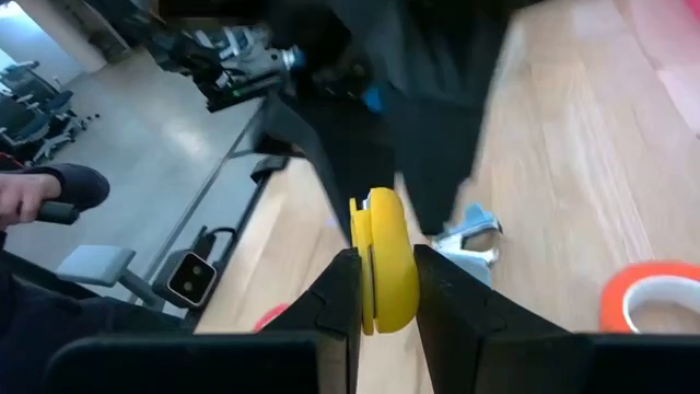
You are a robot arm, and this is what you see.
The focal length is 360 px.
The distance from the orange tape seen at (x=656, y=296) to the surface at (x=494, y=150) is 17.3 cm.
The distance from the surface at (x=418, y=372) to the surface at (x=253, y=286) is 18.9 cm.
The distance from the surface at (x=348, y=286) to the surface at (x=211, y=211) is 222.9 cm.
The distance from the surface at (x=295, y=236) to the surface at (x=314, y=275) is 6.1 cm.
